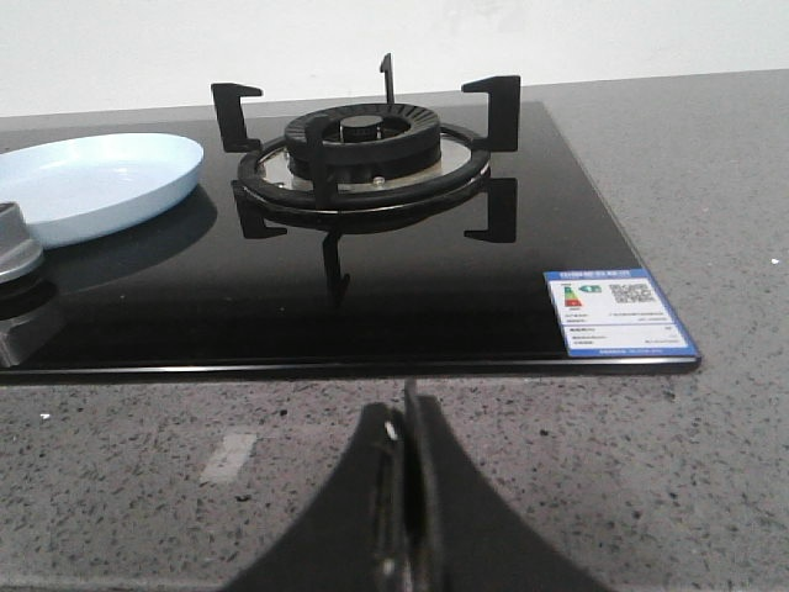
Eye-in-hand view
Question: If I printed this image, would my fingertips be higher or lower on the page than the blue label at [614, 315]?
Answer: lower

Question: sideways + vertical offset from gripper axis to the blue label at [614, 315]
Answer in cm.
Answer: 9 cm right / 3 cm down

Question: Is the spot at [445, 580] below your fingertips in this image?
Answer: yes

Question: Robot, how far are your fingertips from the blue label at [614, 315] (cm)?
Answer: roughly 16 cm

